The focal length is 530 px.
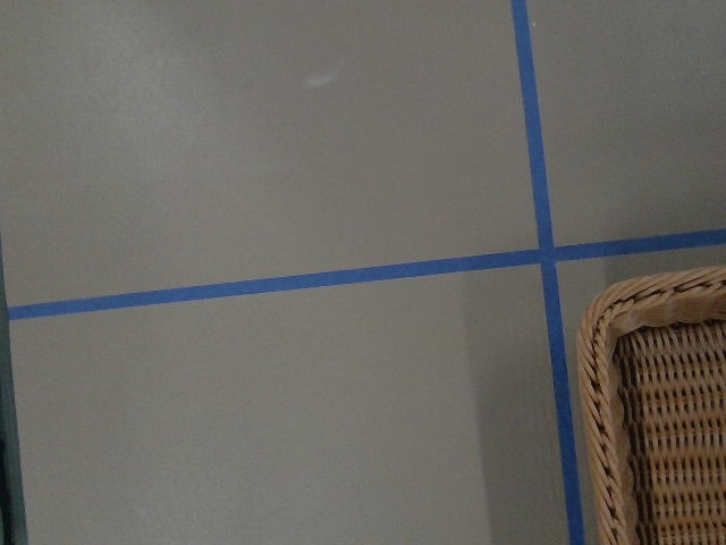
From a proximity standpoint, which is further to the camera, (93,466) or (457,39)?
(93,466)

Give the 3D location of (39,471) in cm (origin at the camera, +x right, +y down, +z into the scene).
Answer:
(-25.0, 15.2, 40.5)

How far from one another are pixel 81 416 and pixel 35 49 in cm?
28.9

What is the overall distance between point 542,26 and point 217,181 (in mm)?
256

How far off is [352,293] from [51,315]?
235 millimetres

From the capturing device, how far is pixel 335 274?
0.38 meters

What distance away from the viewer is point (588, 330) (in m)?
0.29

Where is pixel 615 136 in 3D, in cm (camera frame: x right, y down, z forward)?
(17.2, -9.4, 35.8)

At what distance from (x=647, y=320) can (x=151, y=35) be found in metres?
0.40

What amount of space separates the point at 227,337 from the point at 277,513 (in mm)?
132

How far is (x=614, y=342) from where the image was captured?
1.076 feet

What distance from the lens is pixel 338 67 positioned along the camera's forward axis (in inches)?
15.06

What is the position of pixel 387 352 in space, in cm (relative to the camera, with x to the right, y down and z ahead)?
(1.7, 5.5, 37.4)

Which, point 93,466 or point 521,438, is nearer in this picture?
point 521,438

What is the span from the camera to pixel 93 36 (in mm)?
408

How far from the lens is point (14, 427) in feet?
1.34

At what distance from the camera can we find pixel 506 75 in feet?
1.21

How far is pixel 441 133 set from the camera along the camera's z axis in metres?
0.37

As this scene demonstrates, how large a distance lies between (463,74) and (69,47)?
0.999ft

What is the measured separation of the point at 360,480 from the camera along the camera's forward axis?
0.37 metres

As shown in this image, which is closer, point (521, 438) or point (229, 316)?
point (521, 438)
